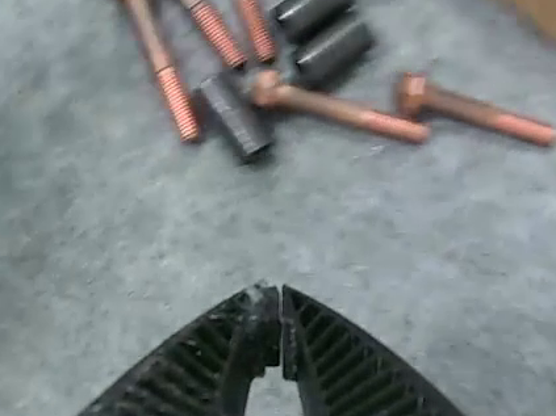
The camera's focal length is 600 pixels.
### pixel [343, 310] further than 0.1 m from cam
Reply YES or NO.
YES

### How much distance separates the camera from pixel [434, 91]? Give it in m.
0.240 m

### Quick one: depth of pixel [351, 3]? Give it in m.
0.251 m

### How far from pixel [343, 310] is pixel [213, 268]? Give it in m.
0.054 m

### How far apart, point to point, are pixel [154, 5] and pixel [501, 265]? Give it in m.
0.178 m

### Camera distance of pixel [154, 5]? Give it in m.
0.250 m

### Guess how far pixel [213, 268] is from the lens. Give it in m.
0.235 m

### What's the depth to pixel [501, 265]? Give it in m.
0.241 m

